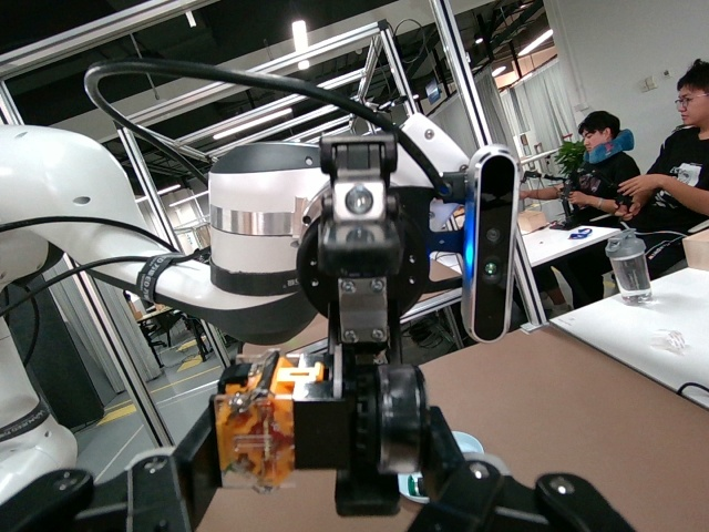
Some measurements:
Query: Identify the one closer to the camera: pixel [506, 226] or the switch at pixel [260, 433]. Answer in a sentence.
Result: Weighing pixel [506, 226] against the switch at pixel [260, 433] for camera distance, the nearer is the switch at pixel [260, 433].
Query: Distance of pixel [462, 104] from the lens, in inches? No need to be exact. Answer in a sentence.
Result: The camera sees pixel [462, 104] at a depth of 46 inches.
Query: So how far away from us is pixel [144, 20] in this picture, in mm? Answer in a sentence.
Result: In this image, the depth of pixel [144, 20] is roughly 1046 millimetres.
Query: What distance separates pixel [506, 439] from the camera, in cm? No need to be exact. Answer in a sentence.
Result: The depth of pixel [506, 439] is 84 centimetres.
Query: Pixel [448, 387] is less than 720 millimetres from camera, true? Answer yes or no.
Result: no
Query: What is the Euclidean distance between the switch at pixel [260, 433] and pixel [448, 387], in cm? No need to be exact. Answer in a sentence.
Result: The switch at pixel [260, 433] and pixel [448, 387] are 105 centimetres apart.
